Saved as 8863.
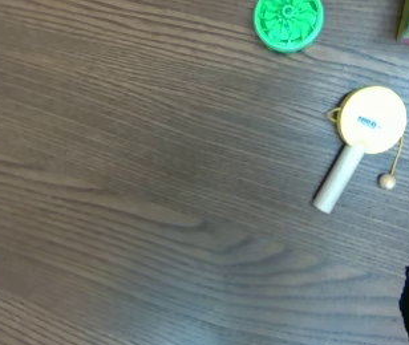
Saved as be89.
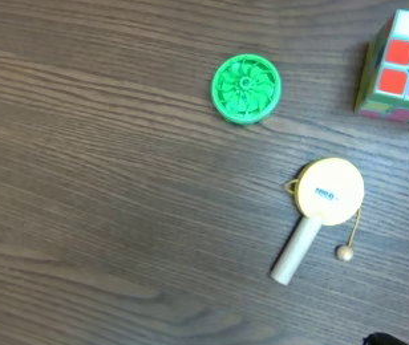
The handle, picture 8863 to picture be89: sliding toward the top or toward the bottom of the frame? toward the bottom
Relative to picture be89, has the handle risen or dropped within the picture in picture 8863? risen
